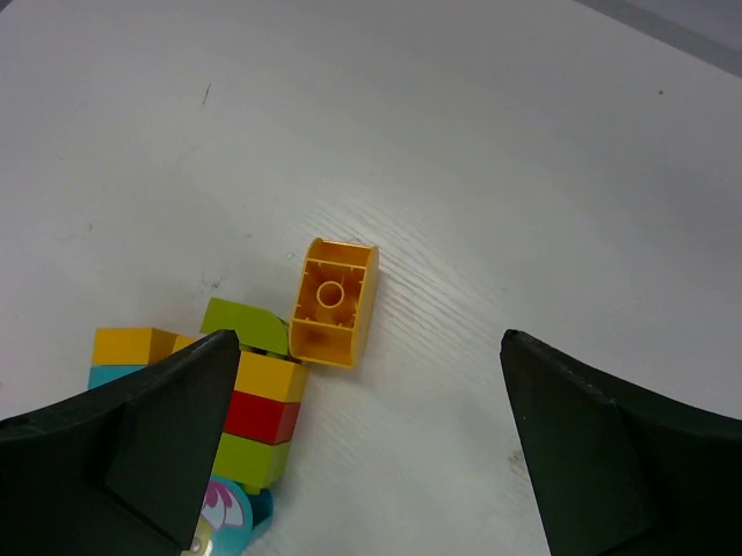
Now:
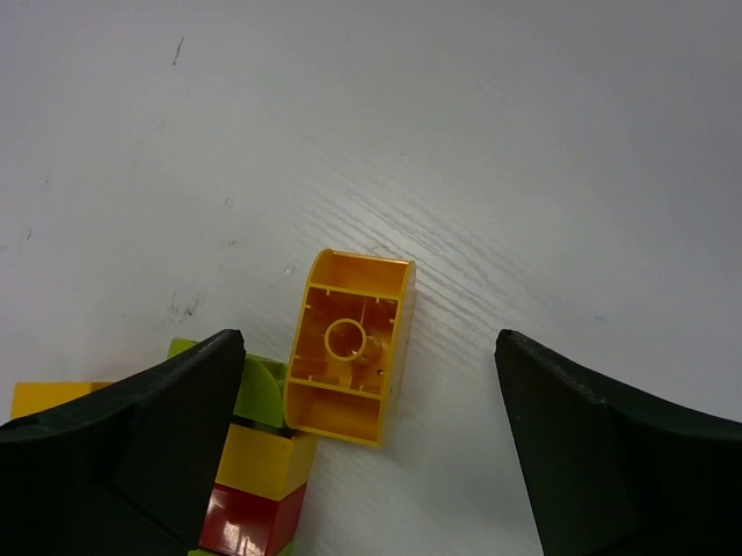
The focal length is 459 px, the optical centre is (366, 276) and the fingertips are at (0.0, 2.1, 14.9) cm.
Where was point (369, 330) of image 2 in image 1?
[346, 288]
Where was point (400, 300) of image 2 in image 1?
[366, 269]
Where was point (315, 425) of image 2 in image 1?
[309, 355]
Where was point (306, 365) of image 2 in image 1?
[303, 311]
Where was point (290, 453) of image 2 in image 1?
[292, 370]
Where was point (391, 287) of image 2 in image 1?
[360, 261]
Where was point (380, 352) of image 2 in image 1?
[353, 302]
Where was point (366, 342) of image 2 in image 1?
[344, 296]
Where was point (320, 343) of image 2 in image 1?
[314, 297]
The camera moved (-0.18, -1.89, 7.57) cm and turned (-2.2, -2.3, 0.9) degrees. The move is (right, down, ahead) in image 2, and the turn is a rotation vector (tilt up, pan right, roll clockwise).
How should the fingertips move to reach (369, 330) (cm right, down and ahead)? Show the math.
Same point in image 1: (346, 288)
Lens distortion: small
Without the rotation = (346, 288) rotated by (2.2, 2.3, -0.9) degrees = (364, 271)
Parallax in y = 271 − 330 = -59 px
Pixels from centre = 271 − 276 = -5 px
Depth = (focal length × move down − pixels from centre × move ahead) / parallax = (459 × (-1.89) − (-5) × 7.57) / (-59) = (-867.51 − (-37.85)) / (-59) = -829.66 / (-59) = 14.1 cm
Right of the camera = (x − centre x) × depth / focal length = (369 − 366) × 14.1 / 459 = 0.1 cm
Down from the camera = (y − centre y) × depth / focal length = (330 − 276) × 14.1 / 459 = 1.7 cm
From the fingertips = (right, down, depth) − fingertips = (0.1, 1.7, 14.1) − (0.0, 2.1, 14.9) = (0.1, -0.4, -0.8) cm
Between the fingers? yes
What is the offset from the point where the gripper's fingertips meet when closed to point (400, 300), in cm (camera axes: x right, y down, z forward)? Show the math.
Same point in image 1: (366, 269)
Lens distortion: small
Without the rotation = (366, 269) rotated by (2.2, 2.3, -0.9) degrees = (384, 251)
Parallax in y = 251 − 300 = -49 px
Pixels from centre = 251 − 276 = -25 px
Depth = (focal length × move down − pixels from centre × move ahead) / parallax = (459 × (-1.89) − (-25) × 7.57) / (-49) = (-867.51 − (-189.25)) / (-49) = -678.26 / (-49) = 13.8 cm
Right of the camera = (x − centre x) × depth / focal length = (400 − 366) × 13.8 / 459 = 1.0 cm
Down from the camera = (y − centre y) × depth / focal length = (300 − 276) × 13.8 / 459 = 0.7 cm
From the fingertips = (right, down, depth) − fingertips = (1.0, 0.7, 13.8) − (0.0, 2.1, 14.9) = (1.0, -1.4, -1.1) cm
Between the fingers? maybe
